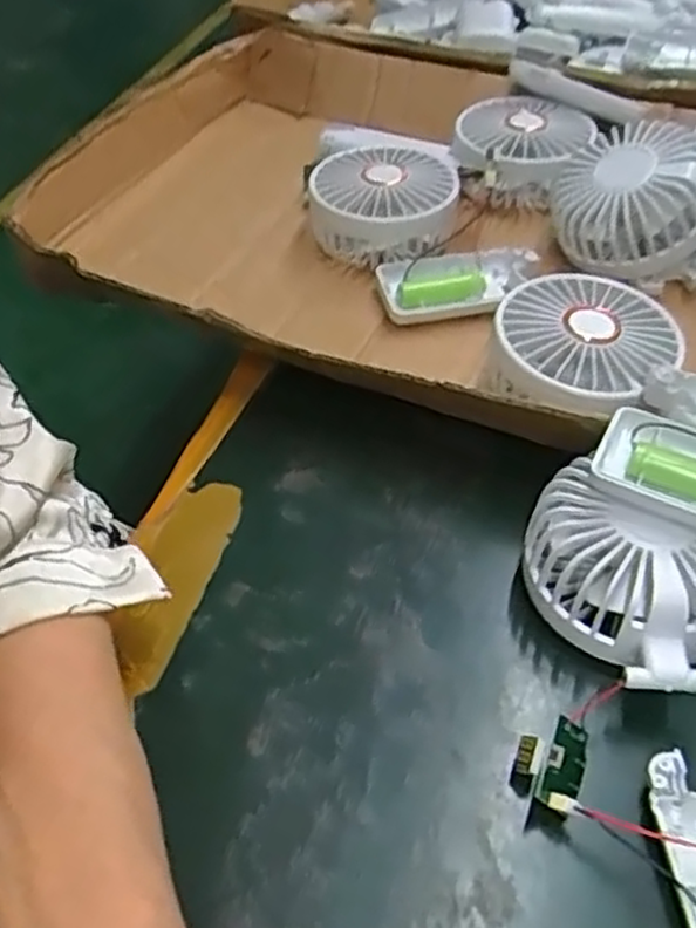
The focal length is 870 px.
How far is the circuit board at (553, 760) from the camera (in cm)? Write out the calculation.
Endpoints: (562, 715), (561, 817)
Actual span ≈ 3.5 cm
Span in pixels = √((562 - 561)² + (817 - 715)²) = 102 px
Distance = focal length × actual span / span in pixels = 870 × 3.5 / 102 = 29.9 cm
